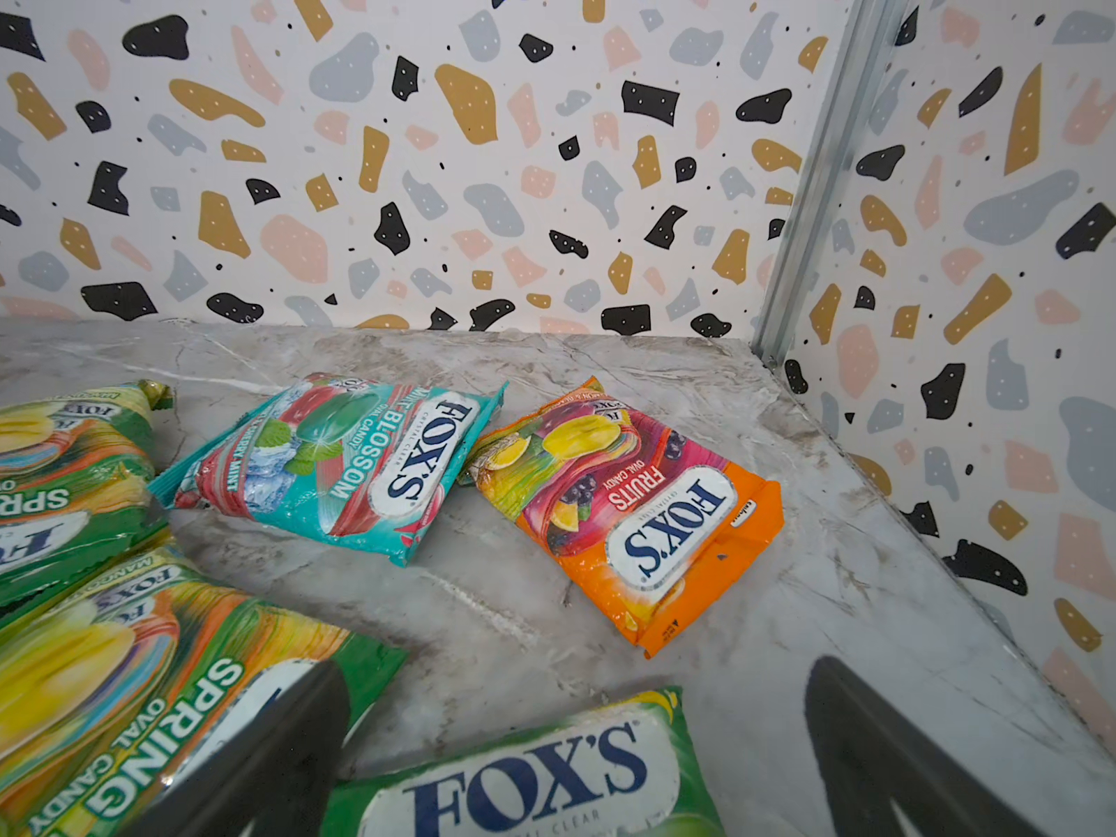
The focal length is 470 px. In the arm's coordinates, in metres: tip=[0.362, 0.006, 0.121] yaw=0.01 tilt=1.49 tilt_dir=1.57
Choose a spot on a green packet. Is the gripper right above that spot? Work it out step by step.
Green packet: pixel (596, 774)
Going straight down, the gripper lands: below the image
Gap right in the image: about 0.013 m
Gap up in the image: about 0.019 m
Image right, in the arm's axes = (cos(yaw), sin(yaw)) = (cos(0.01), sin(0.01)) = (1.000, 0.010)
Image up, in the arm's axes = (-sin(yaw), cos(yaw)) = (-0.010, 1.000)
Move = gap right * image right + gap up * image up = 0.013 * (1.000, 0.010) + 0.019 * (-0.010, 1.000) = (0.013, 0.019) m
Target = tip + move = (0.362, 0.006) + (0.013, 0.019) = (0.375, 0.025) m
Length of the move = sqrt(0.013^2 + 0.019^2) = 0.023 m
Lined up (within 0.02 m)? 0.023 >= 0.02, so no
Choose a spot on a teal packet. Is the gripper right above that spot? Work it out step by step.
Teal packet: pixel (340, 463)
Going straight down, the gripper lands: below the image
Gap right in the image: about -0.121 m
Gap up in the image: about 0.149 m
Image right, in the arm's axes = (cos(yaw), sin(yaw)) = (cos(0.01), sin(0.01)) = (1.000, 0.010)
Image up, in the arm's axes = (-sin(yaw), cos(yaw)) = (-0.010, 1.000)
Move = gap right * image right + gap up * image up = -0.121 * (1.000, 0.010) + 0.149 * (-0.010, 1.000) = (-0.122, 0.148) m
Target = tip + move = (0.362, 0.006) + (-0.122, 0.148) = (0.240, 0.154) m
Length of the move = sqrt((-0.122)^2 + 0.148^2) = 0.192 m
Lined up (within 0.02 m)? 0.192 >= 0.02, so no
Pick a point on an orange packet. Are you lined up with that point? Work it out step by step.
Orange packet: pixel (651, 518)
Going straight down, the gripper lands: below the image
Gap right in the image: about 0.047 m
Gap up in the image: about 0.129 m
Image right, in the arm's axes = (cos(yaw), sin(yaw)) = (cos(0.01), sin(0.01)) = (1.000, 0.010)
Image up, in the arm's axes = (-sin(yaw), cos(yaw)) = (-0.010, 1.000)
Move = gap right * image right + gap up * image up = 0.047 * (1.000, 0.010) + 0.129 * (-0.010, 1.000) = (0.046, 0.129) m
Target = tip + move = (0.362, 0.006) + (0.046, 0.129) = (0.408, 0.135) m
Length of the move = sqrt(0.046^2 + 0.129^2) = 0.137 m
Lined up (within 0.02 m)? 0.137 >= 0.02, so no
